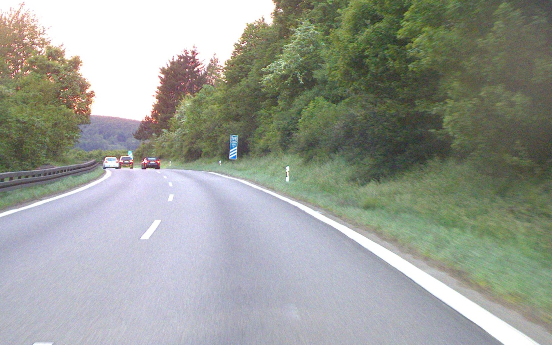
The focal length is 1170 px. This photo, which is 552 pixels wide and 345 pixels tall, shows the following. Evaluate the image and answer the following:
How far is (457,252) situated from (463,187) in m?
14.5

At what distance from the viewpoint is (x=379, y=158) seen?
46.1 m

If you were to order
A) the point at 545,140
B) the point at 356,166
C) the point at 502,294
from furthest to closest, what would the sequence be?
the point at 356,166 > the point at 545,140 > the point at 502,294

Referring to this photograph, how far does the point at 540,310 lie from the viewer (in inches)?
443

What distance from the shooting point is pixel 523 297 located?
12065 millimetres

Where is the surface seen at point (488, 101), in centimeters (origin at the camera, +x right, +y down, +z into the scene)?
(524, -174, 2886)

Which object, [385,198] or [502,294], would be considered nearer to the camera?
[502,294]

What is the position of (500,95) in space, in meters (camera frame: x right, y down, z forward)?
(4.79, -1.63, 25.05)

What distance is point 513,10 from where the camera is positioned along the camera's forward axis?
2272 centimetres

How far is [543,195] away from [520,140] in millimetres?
5419

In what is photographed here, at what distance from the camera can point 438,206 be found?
2647 cm

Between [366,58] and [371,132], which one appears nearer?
[366,58]

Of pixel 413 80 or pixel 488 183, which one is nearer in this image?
pixel 488 183

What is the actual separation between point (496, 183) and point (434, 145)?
9.32 meters

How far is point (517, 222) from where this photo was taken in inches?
777

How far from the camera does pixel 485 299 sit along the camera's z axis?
496 inches

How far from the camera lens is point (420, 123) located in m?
39.7

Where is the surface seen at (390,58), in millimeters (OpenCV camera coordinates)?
(3657, -3614, 37423)

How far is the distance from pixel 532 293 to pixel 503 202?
482 inches

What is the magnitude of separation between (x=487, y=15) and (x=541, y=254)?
9.78 meters

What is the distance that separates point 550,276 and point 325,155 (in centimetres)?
4791

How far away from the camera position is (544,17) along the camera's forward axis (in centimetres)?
2287

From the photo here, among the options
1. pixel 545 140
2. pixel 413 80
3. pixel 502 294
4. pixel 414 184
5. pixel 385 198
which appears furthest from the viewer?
pixel 413 80
